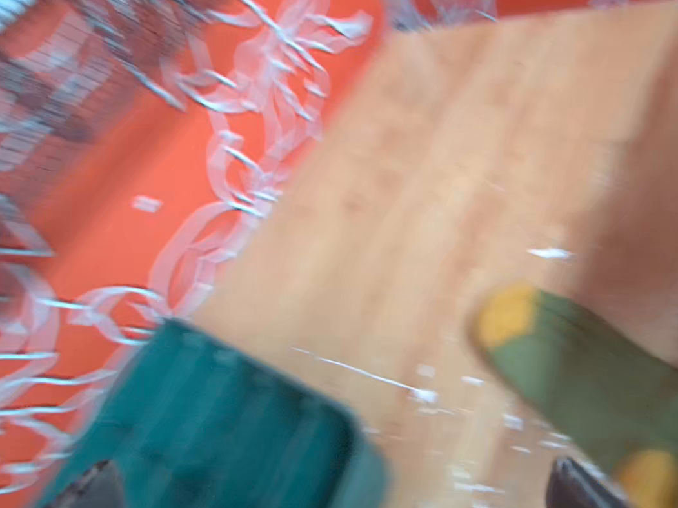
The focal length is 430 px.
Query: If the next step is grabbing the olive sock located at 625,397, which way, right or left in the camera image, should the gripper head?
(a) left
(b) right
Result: b
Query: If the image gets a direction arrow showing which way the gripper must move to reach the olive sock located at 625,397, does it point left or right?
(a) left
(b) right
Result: b
